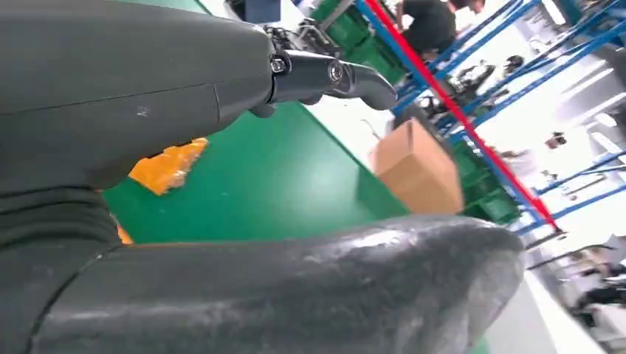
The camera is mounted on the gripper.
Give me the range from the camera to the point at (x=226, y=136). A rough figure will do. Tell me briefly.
Somewhere near 482 millimeters.
